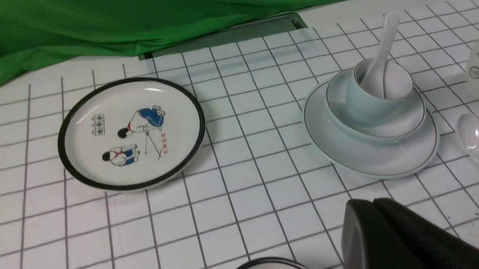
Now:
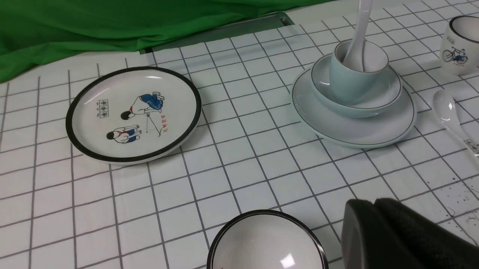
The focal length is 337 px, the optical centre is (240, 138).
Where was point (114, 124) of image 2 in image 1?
[111, 143]
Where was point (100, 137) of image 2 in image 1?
[95, 158]
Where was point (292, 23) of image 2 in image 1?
[305, 26]
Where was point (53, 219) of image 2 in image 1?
[44, 253]
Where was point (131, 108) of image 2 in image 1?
[129, 125]
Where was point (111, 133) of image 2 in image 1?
[107, 153]
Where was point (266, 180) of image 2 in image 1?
[274, 211]
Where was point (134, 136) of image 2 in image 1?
[131, 158]
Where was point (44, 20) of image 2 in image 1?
[35, 22]
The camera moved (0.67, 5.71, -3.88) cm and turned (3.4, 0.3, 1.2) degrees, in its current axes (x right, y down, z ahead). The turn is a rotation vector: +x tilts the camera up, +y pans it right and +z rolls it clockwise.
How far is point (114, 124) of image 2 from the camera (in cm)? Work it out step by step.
Same point in image 1: (111, 143)
Lens distortion: small
With the camera's turn undone = (111, 143) rotated by (-3.4, -0.3, -1.2) degrees = (109, 166)
Parallax in y = 166 − 124 = 42 px
Pixels from centre = 166 − 138 = 28 px
Depth = (focal length × move down − pixels from centre × move ahead) / parallax = (337 × 5.71 − 28 × (-3.88)) / 42 = (1924.27 − (-108.64)) / 42 = 2032.91 / 42 = 48.4 cm
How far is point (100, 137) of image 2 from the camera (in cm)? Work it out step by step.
Same point in image 1: (95, 158)
Lens distortion: small
With the camera's turn undone = (95, 158) rotated by (-3.4, -0.3, -1.2) degrees = (93, 181)
Parallax in y = 181 − 137 = 44 px
Pixels from centre = 181 − 138 = 43 px
Depth = (focal length × move down − pixels from centre × move ahead) / parallax = (337 × 5.71 − 43 × (-3.88)) / 44 = (1924.27 − (-166.84)) / 44 = 2091.11 / 44 = 47.5 cm
